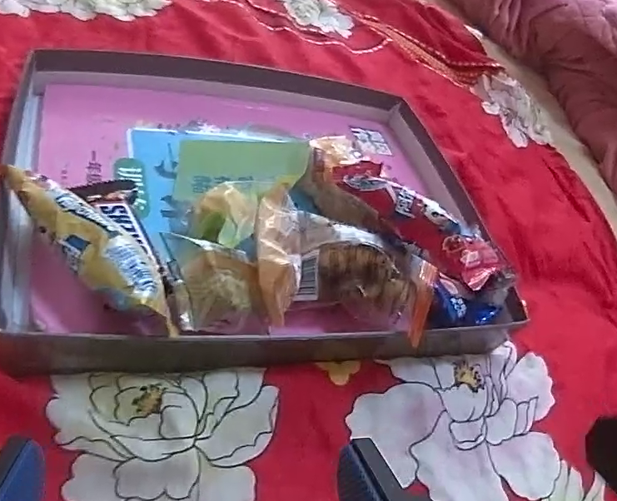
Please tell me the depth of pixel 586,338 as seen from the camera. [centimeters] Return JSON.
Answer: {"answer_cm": 37.1}
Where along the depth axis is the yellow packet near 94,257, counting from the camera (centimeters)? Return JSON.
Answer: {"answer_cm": 20.0}
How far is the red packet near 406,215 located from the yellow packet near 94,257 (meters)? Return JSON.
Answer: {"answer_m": 0.160}
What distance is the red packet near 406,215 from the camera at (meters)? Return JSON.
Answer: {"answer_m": 0.273}
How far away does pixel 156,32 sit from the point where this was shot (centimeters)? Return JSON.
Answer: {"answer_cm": 39.6}
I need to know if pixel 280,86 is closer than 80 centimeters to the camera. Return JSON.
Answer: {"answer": true}
